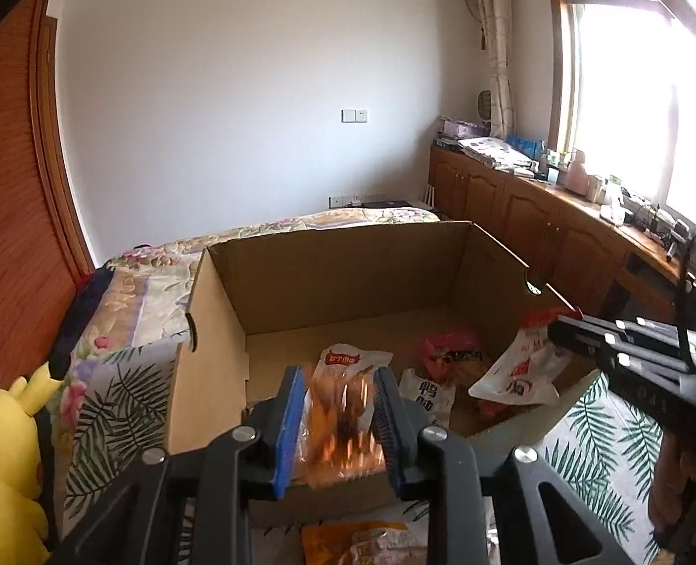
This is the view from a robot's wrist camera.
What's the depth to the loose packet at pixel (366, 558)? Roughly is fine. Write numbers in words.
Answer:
fourteen centimetres
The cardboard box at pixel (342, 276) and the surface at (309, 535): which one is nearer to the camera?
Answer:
the surface at (309, 535)
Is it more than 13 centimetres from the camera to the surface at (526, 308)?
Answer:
yes
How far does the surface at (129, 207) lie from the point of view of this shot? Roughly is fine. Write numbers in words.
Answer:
one hundred fifty-eight centimetres
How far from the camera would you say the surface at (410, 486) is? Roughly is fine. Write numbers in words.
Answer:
six centimetres
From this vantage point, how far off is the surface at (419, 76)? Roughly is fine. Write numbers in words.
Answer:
one hundred seventy centimetres
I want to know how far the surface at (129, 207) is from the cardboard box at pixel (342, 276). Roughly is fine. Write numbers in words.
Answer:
one hundred ninety-five centimetres
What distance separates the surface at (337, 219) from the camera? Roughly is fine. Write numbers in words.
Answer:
one hundred twenty-six centimetres
